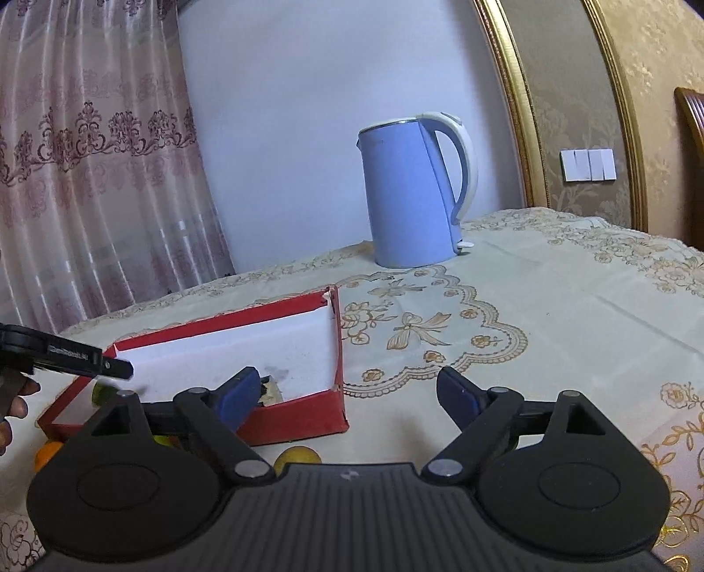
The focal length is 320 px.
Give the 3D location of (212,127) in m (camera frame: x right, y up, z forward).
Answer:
(-0.584, 0.709, 1.199)

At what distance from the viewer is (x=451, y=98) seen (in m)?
0.864

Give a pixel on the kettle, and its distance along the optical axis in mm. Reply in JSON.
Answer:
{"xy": [410, 193], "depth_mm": 466}

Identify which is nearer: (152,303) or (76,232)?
(152,303)

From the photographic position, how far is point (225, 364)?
319 mm

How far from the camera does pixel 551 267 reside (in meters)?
0.366

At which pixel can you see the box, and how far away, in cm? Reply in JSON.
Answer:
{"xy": [303, 416], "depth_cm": 19.1}

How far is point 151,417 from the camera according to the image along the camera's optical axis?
0.077 metres

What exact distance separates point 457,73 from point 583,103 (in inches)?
15.74

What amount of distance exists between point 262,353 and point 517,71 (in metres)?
0.921

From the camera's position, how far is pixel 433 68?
33.10 inches

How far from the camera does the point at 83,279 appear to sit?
33.15 inches

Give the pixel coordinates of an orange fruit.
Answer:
[47, 452]

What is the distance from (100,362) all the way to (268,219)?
114.6cm

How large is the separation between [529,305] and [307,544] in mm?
320

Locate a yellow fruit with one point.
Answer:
(295, 458)

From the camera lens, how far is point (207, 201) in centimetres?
132.7

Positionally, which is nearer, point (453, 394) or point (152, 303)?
point (453, 394)

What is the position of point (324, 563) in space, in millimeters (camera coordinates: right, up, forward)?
(-3, -38, 35)

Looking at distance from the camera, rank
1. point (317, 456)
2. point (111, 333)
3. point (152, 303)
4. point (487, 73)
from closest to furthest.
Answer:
1. point (317, 456)
2. point (111, 333)
3. point (152, 303)
4. point (487, 73)

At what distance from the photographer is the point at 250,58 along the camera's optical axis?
1024mm
